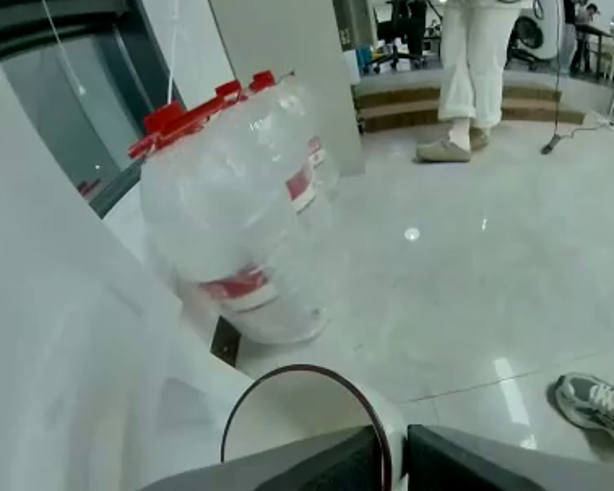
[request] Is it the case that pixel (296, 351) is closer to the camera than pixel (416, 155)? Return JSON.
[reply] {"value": true}
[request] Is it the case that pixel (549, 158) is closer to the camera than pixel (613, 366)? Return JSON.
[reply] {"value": false}
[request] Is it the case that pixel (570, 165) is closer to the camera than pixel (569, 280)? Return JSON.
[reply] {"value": false}
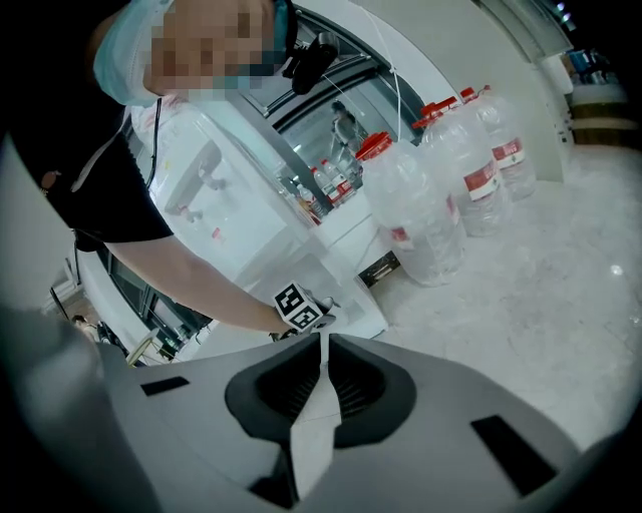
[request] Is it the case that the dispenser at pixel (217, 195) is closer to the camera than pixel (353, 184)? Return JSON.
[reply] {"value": true}
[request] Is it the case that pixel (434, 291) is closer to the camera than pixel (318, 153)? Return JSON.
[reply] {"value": true}
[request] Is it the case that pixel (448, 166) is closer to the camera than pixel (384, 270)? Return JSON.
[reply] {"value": true}
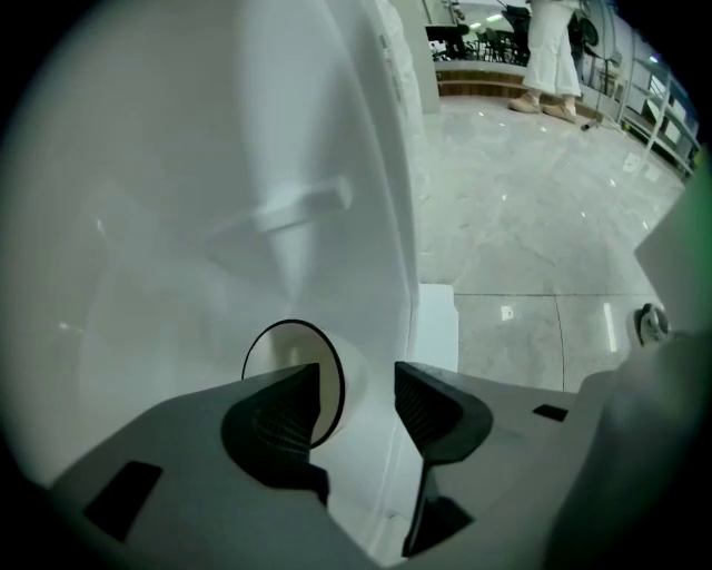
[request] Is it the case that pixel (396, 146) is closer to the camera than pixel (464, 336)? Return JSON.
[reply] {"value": false}
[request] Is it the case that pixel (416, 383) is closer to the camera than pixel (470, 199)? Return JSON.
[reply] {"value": true}
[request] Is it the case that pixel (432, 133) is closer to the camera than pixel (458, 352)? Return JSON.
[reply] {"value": false}
